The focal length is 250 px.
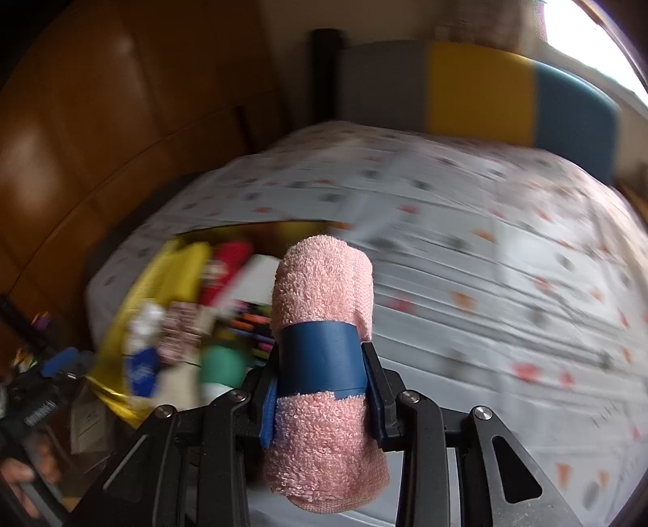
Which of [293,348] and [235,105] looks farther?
[235,105]

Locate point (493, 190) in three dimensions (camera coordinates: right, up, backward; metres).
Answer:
(0.342, 0.185, -0.388)

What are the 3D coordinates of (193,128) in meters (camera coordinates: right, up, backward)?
(-0.558, 0.670, -0.823)

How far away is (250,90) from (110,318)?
1.230 m

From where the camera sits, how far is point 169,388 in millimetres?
190

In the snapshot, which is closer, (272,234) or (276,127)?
(272,234)

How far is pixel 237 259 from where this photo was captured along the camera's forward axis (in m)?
0.302

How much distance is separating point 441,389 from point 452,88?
88.0 cm

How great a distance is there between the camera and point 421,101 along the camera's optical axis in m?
0.642

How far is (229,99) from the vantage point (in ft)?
2.945

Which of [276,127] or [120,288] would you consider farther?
[276,127]

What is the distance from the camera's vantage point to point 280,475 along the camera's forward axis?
67 mm

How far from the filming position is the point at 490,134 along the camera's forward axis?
1.872 ft

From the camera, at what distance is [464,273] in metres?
0.265

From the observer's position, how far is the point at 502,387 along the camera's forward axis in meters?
0.175

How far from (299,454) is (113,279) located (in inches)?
22.82

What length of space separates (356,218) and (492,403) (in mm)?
300

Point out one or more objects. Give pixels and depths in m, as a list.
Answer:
- box (118, 357): 0.247 m
- rolled pink towel (324, 280): 0.103 m
